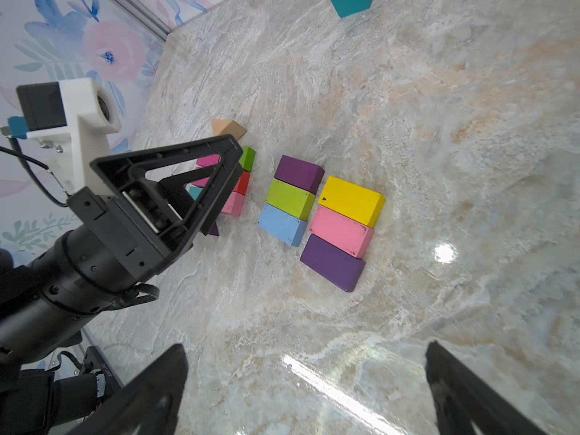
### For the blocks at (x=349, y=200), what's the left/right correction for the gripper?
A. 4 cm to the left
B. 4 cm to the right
B.

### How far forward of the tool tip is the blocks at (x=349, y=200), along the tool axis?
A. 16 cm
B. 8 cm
A.

